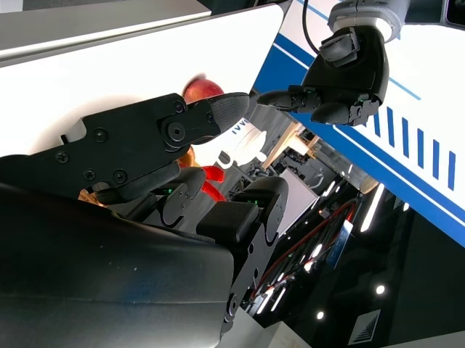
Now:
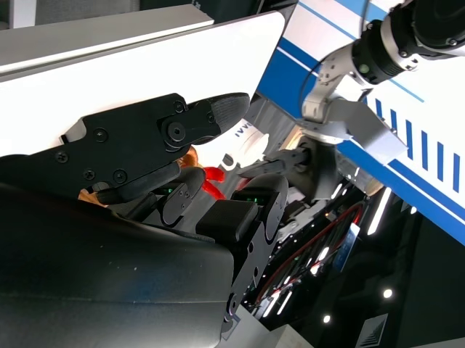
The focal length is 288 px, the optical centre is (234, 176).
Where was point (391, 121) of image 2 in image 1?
[388, 119]
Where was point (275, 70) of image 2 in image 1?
[271, 67]
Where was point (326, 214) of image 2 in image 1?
[319, 212]
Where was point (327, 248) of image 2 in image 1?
[320, 245]
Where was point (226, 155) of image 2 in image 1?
[222, 152]
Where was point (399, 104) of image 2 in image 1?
[396, 101]
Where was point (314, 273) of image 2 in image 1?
[307, 270]
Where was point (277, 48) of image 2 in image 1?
[274, 44]
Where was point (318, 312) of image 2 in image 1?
[312, 308]
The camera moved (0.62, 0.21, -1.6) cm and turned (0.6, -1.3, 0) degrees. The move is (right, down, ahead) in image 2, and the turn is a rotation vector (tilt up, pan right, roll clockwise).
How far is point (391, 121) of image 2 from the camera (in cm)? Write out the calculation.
Same point in image 1: (388, 119)
Lens distortion: small
Without the rotation = (388, 119) rotated by (-0.6, 1.3, 0) degrees = (396, 121)
Parallax in x = 396 − 391 = 5 px, too small to triangulate
Depth ≈ 106.2 cm
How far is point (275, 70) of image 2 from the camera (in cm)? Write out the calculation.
Same point in image 1: (271, 67)
Lens distortion: small
Without the rotation = (271, 67) rotated by (-0.6, 1.3, 0) degrees = (278, 70)
Parallax in x = 278 − 275 = 3 px, too small to triangulate
Depth ≈ 126.0 cm
